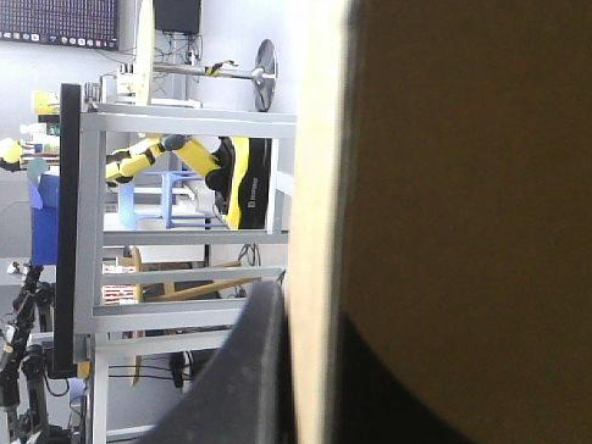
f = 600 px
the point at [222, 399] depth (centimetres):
8
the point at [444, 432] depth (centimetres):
7
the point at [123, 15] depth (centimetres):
547
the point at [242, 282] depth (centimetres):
296
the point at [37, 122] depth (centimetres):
248
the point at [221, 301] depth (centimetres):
180
